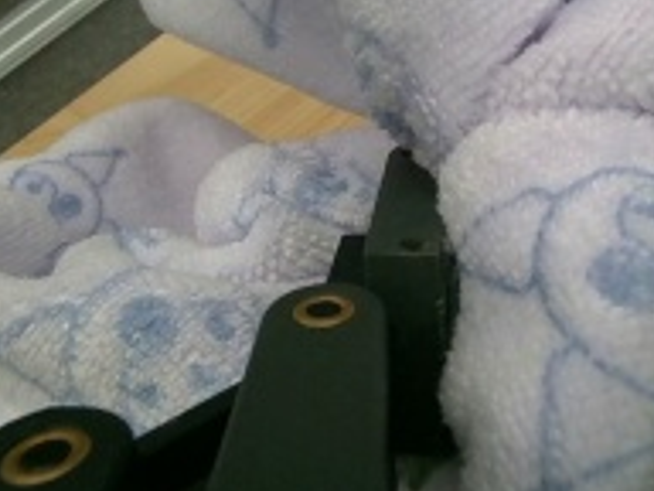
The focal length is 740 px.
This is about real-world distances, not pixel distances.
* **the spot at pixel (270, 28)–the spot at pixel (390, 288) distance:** 7.4 centimetres.
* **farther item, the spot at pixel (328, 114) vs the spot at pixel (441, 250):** The spot at pixel (328, 114).
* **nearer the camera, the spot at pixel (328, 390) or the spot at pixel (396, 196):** The spot at pixel (328, 390).
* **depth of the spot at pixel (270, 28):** 13.8 centimetres.
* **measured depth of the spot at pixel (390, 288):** 8.1 centimetres.
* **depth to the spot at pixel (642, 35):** 7.5 centimetres.
